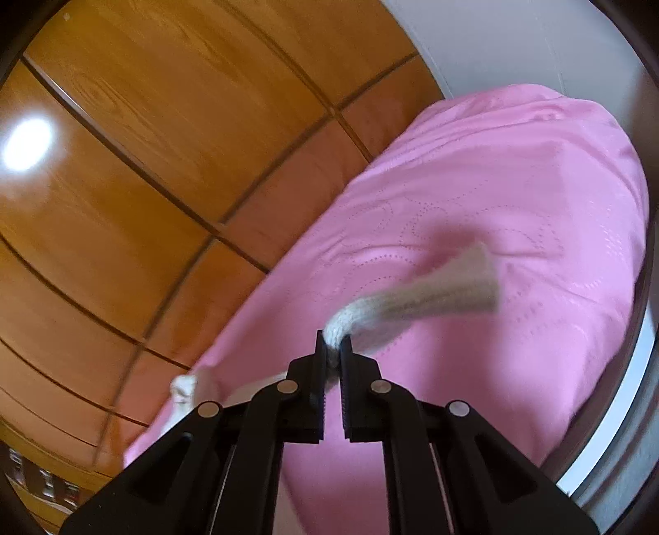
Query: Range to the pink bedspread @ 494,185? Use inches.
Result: 11.7
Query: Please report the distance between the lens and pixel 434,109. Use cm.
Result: 54.3
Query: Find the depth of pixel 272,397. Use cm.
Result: 7.4
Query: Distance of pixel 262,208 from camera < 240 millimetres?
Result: No.
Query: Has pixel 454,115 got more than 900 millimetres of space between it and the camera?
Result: No.
